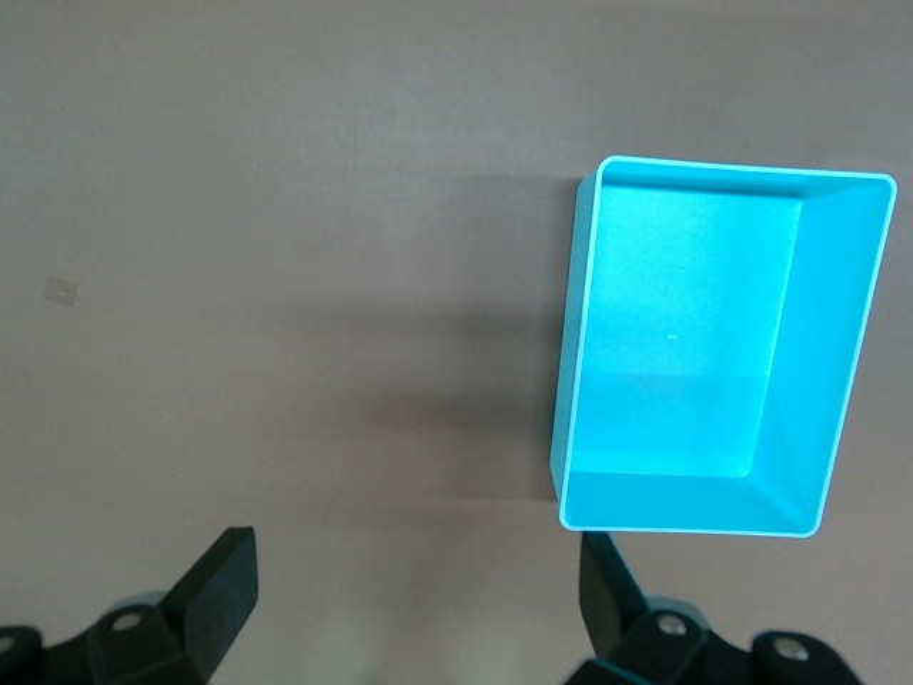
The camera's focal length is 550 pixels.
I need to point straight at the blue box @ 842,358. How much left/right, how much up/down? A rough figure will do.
Right: 33 centimetres / up: 2 centimetres
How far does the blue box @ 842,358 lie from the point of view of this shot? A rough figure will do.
45 centimetres
